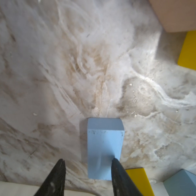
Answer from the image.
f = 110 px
Cam view up-or-down from the gripper axis for the blue block @ column 103, row 146 ... Up
left or right from the jaws to the blue block @ column 103, row 146 ... Right
the blue block @ column 103, row 146 depth estimate ... 3in
